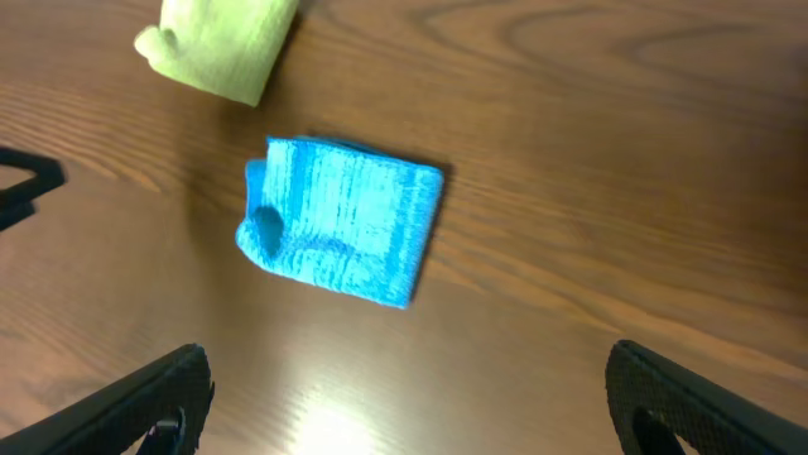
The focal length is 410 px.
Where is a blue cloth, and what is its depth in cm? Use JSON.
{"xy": [335, 226], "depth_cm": 34.3}
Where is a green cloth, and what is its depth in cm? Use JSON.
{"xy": [211, 48], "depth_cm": 41.4}
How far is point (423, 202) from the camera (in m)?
0.330
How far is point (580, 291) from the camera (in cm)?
32.1
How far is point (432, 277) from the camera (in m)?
0.346
